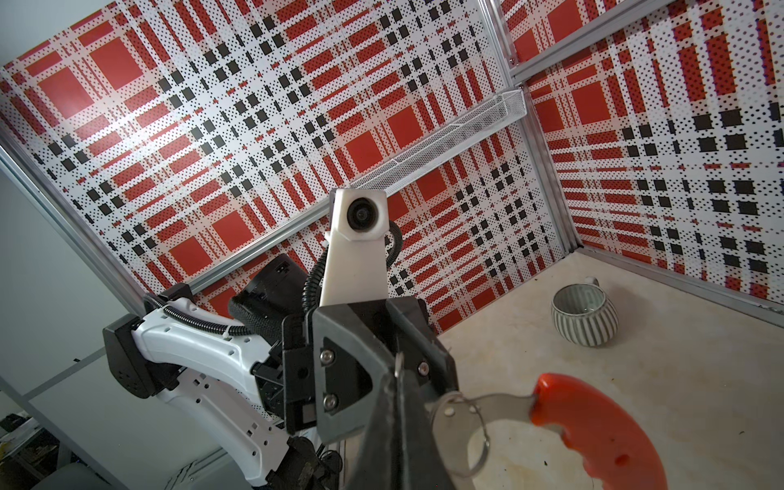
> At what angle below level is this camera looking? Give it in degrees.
16 deg.
